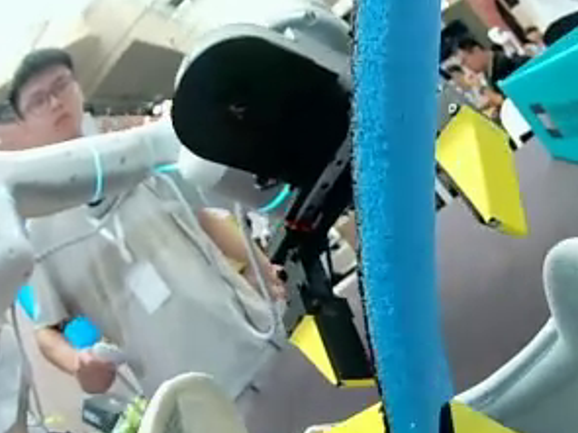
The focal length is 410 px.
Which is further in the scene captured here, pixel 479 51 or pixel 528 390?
pixel 479 51

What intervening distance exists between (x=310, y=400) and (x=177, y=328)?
0.489 metres

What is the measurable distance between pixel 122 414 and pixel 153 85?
5.476m

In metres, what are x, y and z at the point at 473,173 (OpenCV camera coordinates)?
(0.054, -0.014, 0.114)

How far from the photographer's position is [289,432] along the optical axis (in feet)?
1.493

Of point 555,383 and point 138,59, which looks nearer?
point 555,383

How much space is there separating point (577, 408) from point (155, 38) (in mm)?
6429

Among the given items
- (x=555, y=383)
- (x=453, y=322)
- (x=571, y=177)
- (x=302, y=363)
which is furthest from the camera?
(x=302, y=363)

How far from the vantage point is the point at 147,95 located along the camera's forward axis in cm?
631.2

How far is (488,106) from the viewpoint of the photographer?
2547mm

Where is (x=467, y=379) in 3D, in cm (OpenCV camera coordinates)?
(12.9, 12.3, 27.2)

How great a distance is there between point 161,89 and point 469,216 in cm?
666.1

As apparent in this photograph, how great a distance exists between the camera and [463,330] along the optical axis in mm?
341

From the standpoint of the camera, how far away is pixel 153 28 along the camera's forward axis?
17.715ft

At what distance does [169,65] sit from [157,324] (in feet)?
19.887

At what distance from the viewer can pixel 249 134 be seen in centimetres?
20.3

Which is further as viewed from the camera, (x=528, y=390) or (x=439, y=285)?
(x=439, y=285)

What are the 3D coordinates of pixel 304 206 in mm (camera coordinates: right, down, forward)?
(8, -5, 217)

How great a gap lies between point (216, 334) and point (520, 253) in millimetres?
708

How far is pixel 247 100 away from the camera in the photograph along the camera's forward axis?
191mm

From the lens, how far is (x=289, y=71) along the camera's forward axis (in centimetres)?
18.7

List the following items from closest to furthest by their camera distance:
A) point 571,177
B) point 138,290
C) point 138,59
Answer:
point 571,177 < point 138,290 < point 138,59

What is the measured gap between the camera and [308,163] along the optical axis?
0.220m
